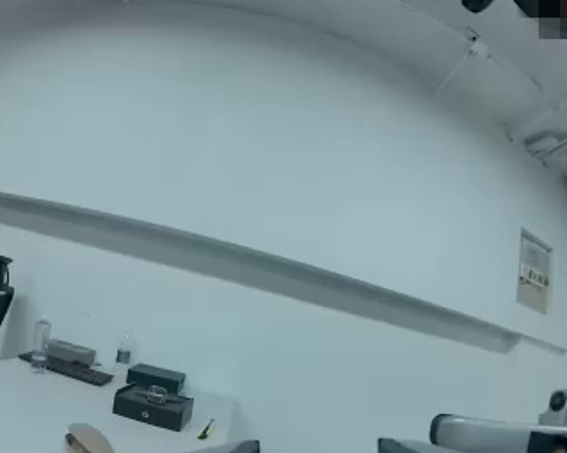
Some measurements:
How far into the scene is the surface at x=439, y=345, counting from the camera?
Roughly 1.298 meters.

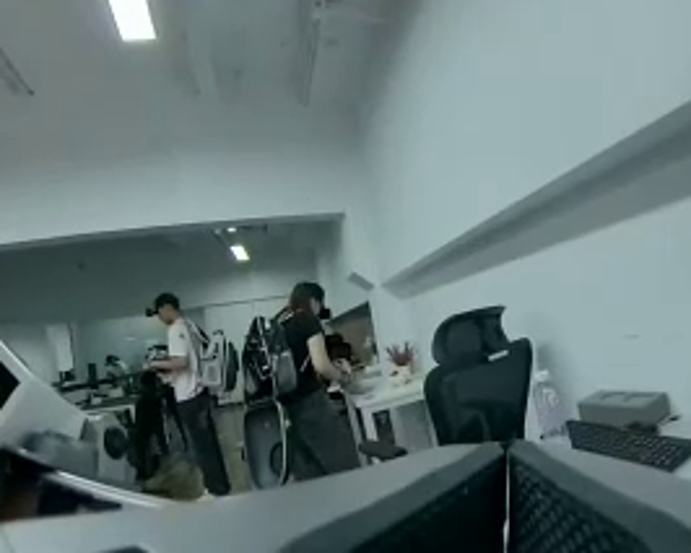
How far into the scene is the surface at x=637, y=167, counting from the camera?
Roughly 0.796 meters.

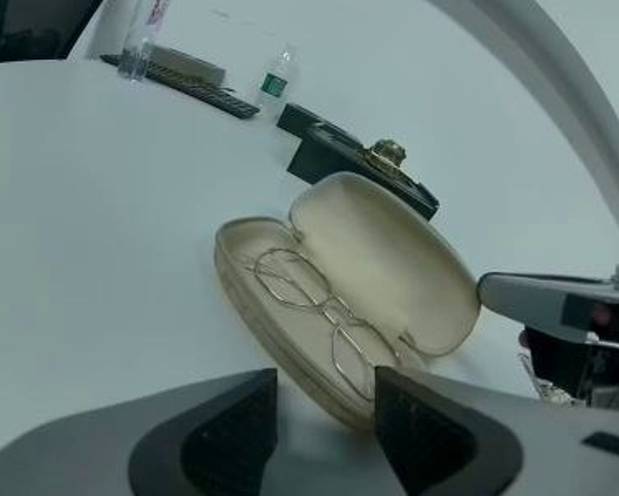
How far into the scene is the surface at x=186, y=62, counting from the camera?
Roughly 0.595 meters.

